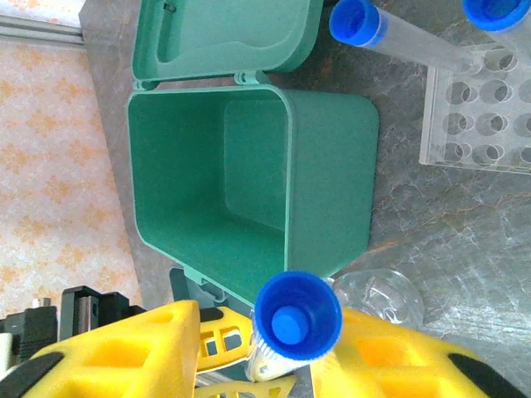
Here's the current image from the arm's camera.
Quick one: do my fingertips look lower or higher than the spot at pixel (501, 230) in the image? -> lower
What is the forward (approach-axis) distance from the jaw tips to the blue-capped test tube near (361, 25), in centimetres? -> 7.0cm
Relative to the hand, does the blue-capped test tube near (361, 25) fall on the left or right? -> right
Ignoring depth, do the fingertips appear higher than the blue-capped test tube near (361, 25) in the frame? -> no
